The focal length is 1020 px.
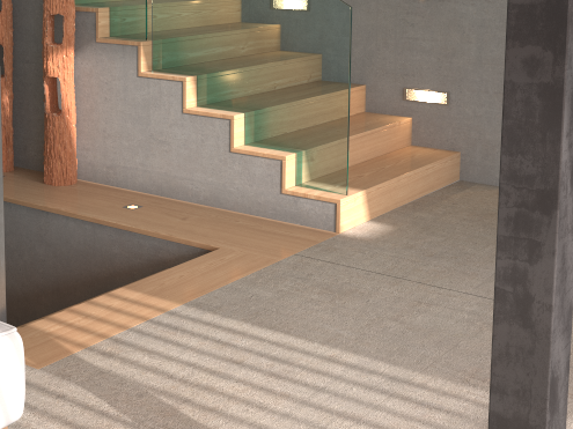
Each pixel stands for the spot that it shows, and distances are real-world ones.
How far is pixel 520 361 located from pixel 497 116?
13.3ft

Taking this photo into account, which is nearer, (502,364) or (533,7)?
(533,7)

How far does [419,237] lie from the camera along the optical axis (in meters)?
5.11

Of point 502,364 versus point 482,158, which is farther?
point 482,158

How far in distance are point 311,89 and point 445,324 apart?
1.60m

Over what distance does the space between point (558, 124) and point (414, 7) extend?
14.1 feet

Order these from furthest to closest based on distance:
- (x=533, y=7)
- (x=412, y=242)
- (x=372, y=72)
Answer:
(x=372, y=72) > (x=412, y=242) > (x=533, y=7)

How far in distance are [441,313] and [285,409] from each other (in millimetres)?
1059

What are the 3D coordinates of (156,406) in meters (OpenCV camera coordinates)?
(-0.41, 0.59, 3.27)

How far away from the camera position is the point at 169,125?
18.4 feet

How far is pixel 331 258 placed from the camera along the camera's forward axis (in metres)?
4.75

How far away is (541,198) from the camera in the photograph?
2.07m

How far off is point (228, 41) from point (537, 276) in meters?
3.50

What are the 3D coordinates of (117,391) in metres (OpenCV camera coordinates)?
(-0.55, 0.57, 3.36)

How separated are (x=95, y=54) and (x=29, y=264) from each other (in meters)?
1.24

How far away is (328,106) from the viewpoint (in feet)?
16.8

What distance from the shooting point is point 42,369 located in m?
3.50

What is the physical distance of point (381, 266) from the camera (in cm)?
466

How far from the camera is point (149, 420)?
3.18m

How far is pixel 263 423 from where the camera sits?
319 centimetres

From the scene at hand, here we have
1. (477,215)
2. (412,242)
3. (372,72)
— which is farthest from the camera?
(372,72)

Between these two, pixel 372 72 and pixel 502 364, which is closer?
pixel 502 364

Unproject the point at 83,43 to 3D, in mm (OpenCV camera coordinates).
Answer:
(-1176, -990, 5820)
